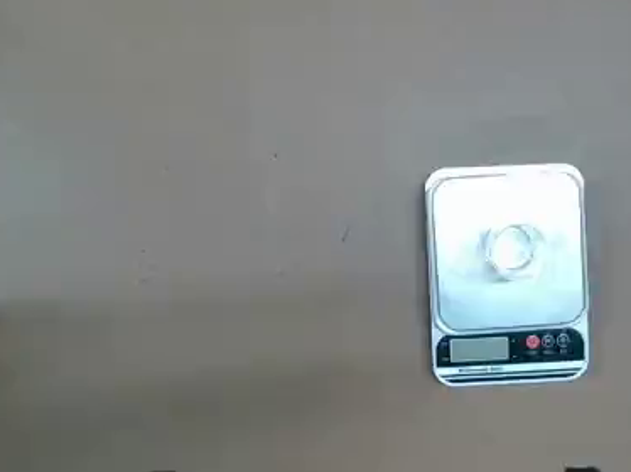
| the scale at 506,245 measured width | 14.2 centimetres |
| the scale at 506,245 depth value | 59.4 centimetres |
| the scale at 506,245 real-world length | 20.1 centimetres |
